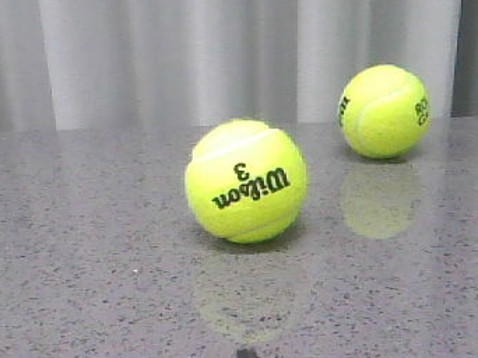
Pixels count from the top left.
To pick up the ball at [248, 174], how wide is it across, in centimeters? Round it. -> 6
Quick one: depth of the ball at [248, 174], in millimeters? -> 352
